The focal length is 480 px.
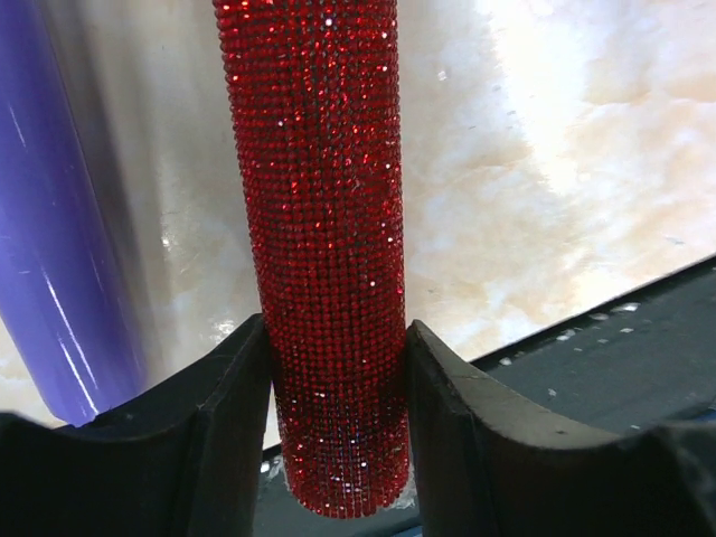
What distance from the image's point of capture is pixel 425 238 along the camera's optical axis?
0.517 ft

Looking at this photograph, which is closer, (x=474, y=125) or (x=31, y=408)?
(x=474, y=125)

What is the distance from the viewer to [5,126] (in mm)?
99

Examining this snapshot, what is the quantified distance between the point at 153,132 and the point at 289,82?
0.061 m

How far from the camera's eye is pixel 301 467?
0.444ft

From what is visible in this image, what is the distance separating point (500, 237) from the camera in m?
0.160

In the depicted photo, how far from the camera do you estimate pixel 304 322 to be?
0.118 m

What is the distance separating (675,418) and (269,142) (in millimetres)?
190

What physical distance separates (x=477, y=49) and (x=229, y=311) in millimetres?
111

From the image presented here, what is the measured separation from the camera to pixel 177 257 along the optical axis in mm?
153

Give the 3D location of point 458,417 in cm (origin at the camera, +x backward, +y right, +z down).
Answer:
(-8.1, 1.6, 2.5)

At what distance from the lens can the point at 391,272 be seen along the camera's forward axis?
0.119 m

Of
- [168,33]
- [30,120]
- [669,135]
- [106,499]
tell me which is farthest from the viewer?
[669,135]

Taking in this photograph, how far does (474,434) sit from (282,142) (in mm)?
68

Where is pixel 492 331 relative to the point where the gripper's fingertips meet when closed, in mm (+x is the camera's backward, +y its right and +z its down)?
(-25, 55, 3)

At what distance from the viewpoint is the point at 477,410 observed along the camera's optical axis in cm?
8.1

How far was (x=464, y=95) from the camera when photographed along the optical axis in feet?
0.462

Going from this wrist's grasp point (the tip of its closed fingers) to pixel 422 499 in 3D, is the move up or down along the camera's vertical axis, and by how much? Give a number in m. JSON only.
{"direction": "down", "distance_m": 0.036}

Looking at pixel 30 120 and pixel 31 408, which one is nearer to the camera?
pixel 30 120

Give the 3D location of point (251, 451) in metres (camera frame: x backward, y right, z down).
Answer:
(-0.112, -0.025, 0.043)

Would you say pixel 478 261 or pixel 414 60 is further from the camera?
pixel 478 261

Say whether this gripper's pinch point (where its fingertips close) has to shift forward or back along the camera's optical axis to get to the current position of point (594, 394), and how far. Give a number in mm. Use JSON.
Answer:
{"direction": "forward", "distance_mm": 37}

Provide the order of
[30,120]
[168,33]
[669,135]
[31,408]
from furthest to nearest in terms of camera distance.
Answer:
[31,408]
[669,135]
[168,33]
[30,120]

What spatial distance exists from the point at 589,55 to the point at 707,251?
0.265ft

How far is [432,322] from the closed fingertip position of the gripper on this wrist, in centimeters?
3.9

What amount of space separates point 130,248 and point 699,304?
19.5 centimetres

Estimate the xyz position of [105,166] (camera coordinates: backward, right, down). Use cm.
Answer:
(-14.0, -7.5, -3.1)
